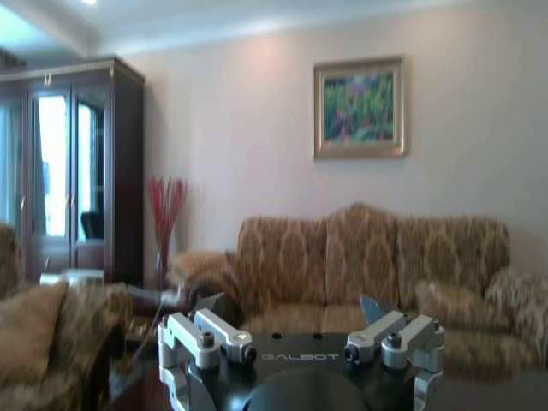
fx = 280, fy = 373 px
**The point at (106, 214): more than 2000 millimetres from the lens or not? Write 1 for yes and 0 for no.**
1

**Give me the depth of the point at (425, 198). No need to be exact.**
Around 231 centimetres

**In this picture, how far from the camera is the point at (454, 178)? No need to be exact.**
Around 227 centimetres

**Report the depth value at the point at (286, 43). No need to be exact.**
Around 259 centimetres

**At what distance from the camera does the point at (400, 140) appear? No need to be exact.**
Around 235 centimetres

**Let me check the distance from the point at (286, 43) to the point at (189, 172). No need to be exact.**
Around 133 centimetres

